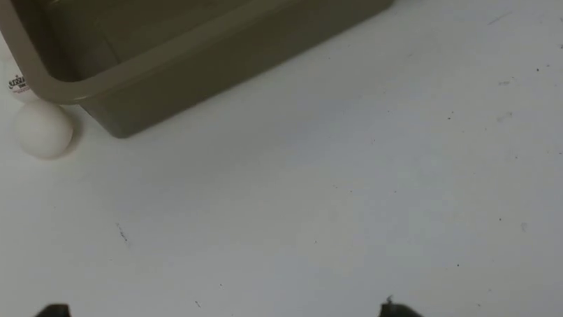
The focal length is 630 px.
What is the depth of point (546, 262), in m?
0.384
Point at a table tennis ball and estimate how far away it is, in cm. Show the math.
Position in the image: (44, 129)
Edges: (15, 118), (70, 141)
Size in the image = √((70 − 15)² + (141 − 118)²) = 60 px
Real size ≈ 4.1 cm
Distance = focal length × real size / size in the image = 630 × 4.1 / 60 = 43.0 cm
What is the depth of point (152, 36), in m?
0.500
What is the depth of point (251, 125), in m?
0.460
